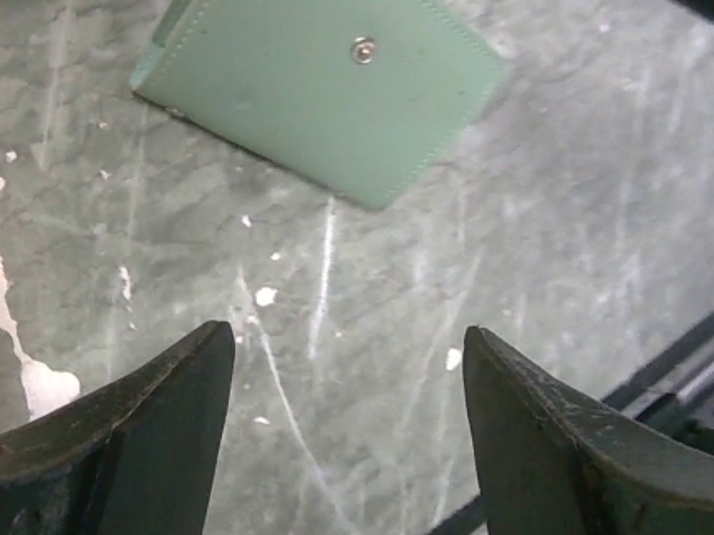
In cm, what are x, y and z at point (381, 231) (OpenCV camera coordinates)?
(1.0, -1.5, 27.5)

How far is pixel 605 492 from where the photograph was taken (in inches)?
2.80

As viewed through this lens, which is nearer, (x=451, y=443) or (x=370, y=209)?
(x=370, y=209)

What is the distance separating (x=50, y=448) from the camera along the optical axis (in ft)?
0.256

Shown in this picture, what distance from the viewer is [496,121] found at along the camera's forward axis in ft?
1.041

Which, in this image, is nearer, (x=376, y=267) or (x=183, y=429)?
(x=183, y=429)

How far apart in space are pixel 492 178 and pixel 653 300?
176 millimetres

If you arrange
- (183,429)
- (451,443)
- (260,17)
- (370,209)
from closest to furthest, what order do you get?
(183,429) → (260,17) → (370,209) → (451,443)

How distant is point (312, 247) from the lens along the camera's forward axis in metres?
0.253

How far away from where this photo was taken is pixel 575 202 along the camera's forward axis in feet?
1.188

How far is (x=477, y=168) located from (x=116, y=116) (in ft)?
0.562

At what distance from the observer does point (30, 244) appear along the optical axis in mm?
191

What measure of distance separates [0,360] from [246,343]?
8.0 cm

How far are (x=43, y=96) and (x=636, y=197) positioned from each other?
0.341 m

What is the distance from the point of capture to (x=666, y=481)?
0.227 ft

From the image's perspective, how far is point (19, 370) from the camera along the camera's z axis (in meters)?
0.191

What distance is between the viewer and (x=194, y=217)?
0.730 feet

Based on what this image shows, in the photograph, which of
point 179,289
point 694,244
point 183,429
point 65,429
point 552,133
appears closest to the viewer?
point 65,429

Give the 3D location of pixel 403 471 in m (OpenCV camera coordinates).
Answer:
(0.021, 0.090, 0.289)

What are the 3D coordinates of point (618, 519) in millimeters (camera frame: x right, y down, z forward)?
(27, 26, 68)

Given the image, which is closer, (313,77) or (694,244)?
(313,77)

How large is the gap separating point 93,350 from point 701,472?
179mm

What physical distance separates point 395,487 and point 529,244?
5.52 inches
